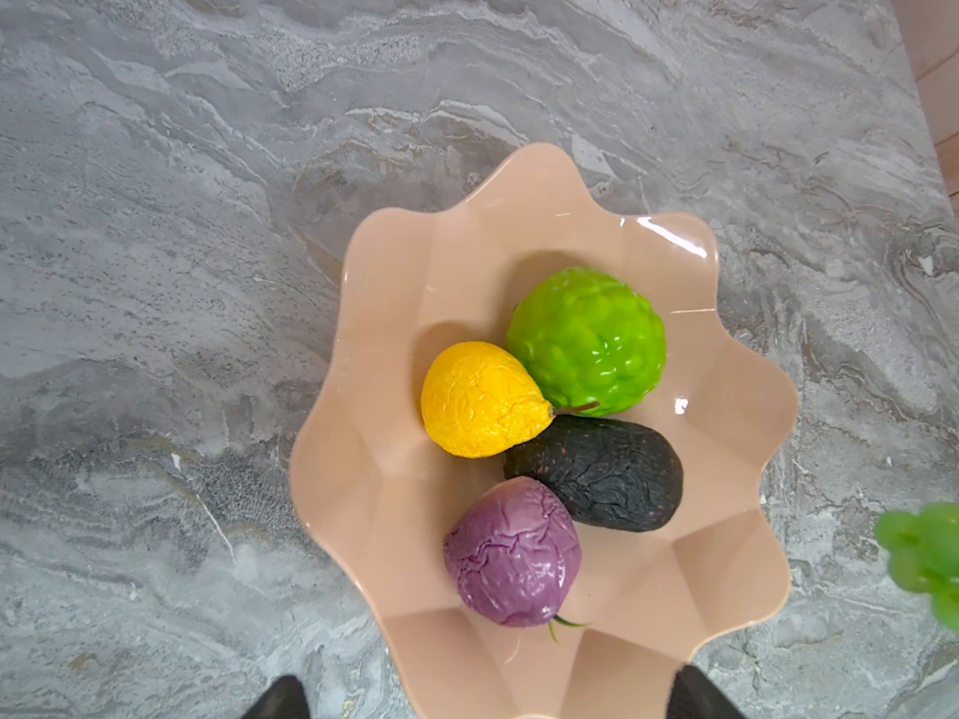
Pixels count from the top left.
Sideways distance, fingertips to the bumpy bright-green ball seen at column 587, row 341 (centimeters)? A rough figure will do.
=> Estimate: 5 centimeters to the right.
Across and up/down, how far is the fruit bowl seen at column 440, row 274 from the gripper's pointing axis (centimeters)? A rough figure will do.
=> To line the gripper up with the fruit bowl seen at column 440, row 274 in its own frame, it should move 2 centimeters to the left and 4 centimeters up.
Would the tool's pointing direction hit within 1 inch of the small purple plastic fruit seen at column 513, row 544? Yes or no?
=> no
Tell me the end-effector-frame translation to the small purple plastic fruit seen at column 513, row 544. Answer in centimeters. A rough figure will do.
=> Using the gripper's own axes, the move from the fingertips to the small purple plastic fruit seen at column 513, row 544 is 1 centimeter to the right, 4 centimeters down and 9 centimeters forward.
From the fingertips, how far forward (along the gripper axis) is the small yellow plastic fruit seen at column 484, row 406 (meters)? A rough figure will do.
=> It's 0.13 meters.
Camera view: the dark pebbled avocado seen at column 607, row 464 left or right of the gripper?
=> Right for the dark pebbled avocado seen at column 607, row 464.
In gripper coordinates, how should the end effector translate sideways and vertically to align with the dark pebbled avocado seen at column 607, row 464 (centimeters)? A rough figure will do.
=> To center the dark pebbled avocado seen at column 607, row 464 on the tool axis, the gripper moves 6 centimeters to the right and 4 centimeters down.
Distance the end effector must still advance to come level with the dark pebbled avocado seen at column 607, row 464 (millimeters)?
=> The dark pebbled avocado seen at column 607, row 464 is 137 millimeters ahead.
